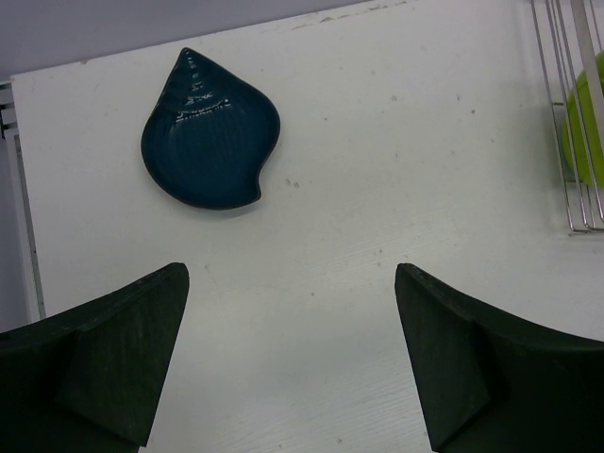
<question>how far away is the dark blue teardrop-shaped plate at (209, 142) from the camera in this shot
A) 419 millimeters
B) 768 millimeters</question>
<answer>A</answer>
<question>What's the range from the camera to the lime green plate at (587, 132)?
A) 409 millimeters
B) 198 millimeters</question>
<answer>A</answer>
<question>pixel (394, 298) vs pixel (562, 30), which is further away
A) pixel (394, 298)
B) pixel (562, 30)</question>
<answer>B</answer>
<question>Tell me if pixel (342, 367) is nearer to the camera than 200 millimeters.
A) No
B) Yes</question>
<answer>A</answer>
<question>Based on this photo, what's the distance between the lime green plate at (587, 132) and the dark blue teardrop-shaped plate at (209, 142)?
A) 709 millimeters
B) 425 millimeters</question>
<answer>B</answer>
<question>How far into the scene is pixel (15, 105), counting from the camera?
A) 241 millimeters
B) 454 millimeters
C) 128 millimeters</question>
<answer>B</answer>
